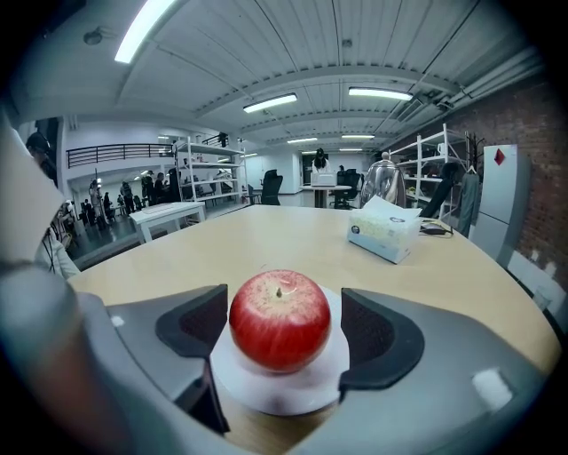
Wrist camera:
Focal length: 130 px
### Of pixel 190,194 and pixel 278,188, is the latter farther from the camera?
no

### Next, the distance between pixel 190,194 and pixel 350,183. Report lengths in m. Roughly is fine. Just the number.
4.2

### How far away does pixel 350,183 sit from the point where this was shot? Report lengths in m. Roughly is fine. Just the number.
3.4

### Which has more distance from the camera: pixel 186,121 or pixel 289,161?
pixel 289,161

